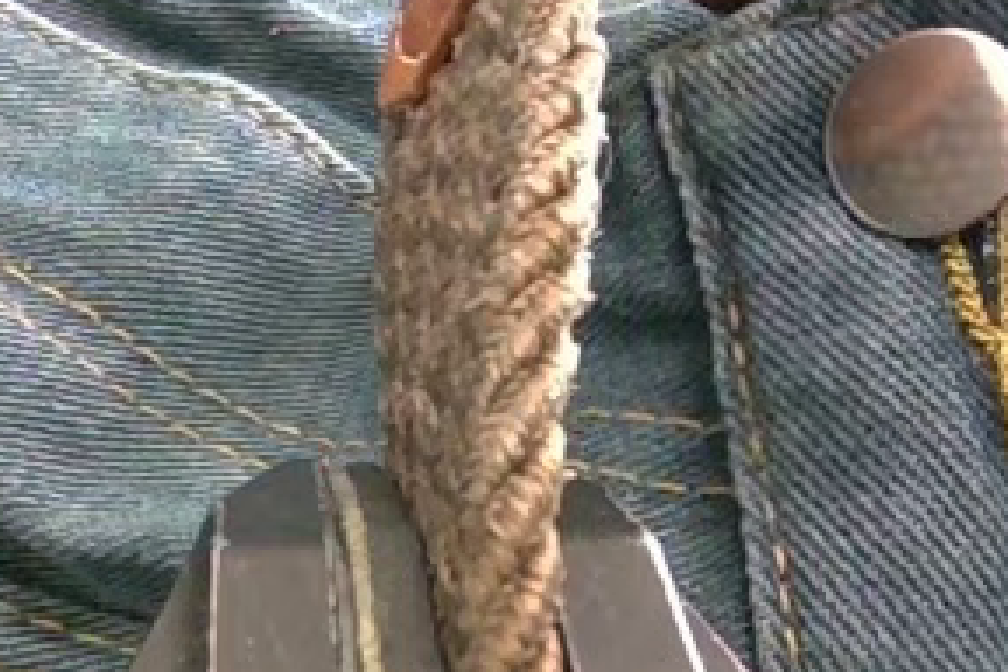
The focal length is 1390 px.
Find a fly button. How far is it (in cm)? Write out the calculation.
Position in the image: (929, 134)
Opposite edges: (932, 33), (932, 236)
Size in pixels = 236 - 33 = 203 px
True size: about 1.7 cm
Distance from the camera = focal length * true size / size in pixels = 1390 * 1.7 / 203 = 11.6 cm
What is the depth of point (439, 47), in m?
0.080
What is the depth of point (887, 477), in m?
0.109
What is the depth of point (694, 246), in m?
0.124
